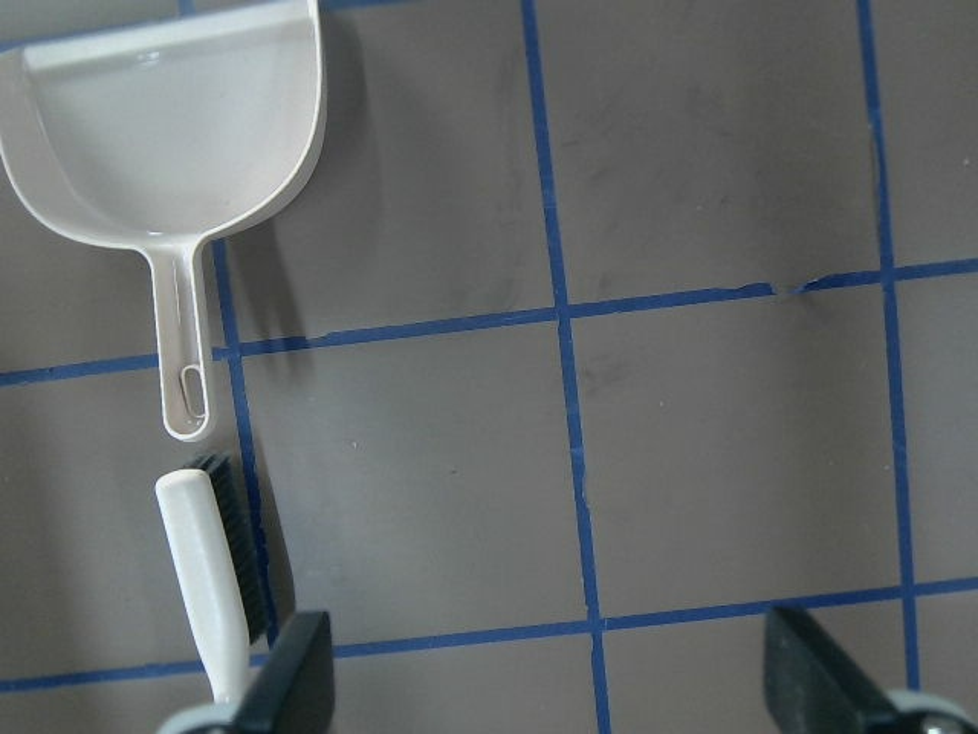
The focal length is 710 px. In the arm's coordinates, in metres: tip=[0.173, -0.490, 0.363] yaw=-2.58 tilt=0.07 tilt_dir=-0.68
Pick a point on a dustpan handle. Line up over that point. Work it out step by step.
Dustpan handle: pixel (181, 337)
Going straight down, the gripper lands at: (521, 432)
Offset right in the image ≈ -0.222 m
Offset up in the image ≈ 0.073 m
Image right, in the arm's axes = (cos(yaw), sin(yaw)) = (cos(-2.58), sin(-2.58)) = (-0.846, -0.533)
Image up, in the arm's axes = (-sin(yaw), cos(yaw)) = (0.533, -0.846)
Move = offset right · image right + offset up · image up = -0.222 · (-0.846, -0.533) + 0.073 · (0.533, -0.846) = (0.227, 0.057) m
Target = tip + move = (0.173, -0.490) + (0.227, 0.057) = (0.400, -0.433) m
Distance to move = √(0.227² + 0.057²) = 0.234 m
Lined up already (within 0.02 m)? 0.234 ≥ 0.02, so no
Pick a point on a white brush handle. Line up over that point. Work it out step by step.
White brush handle: pixel (185, 493)
Going straight down, the gripper lands at: (521, 432)
Offset right in the image ≈ -0.227 m
Offset up in the image ≈ -0.031 m
Image right, in the arm's axes = (cos(yaw), sin(yaw)) = (cos(-2.58), sin(-2.58)) = (-0.846, -0.533)
Image up, in the arm's axes = (-sin(yaw), cos(yaw)) = (0.533, -0.846)
Move = offset right · image right + offset up · image up = -0.227 · (-0.846, -0.533) + (-0.031) · (0.533, -0.846) = (0.176, 0.147) m
Target = tip + move = (0.173, -0.490) + (0.176, 0.147) = (0.349, -0.343) m
Distance to move = √(0.176² + 0.147²) = 0.229 m
Lined up already (within 0.02 m)? 0.229 ≥ 0.02, so no
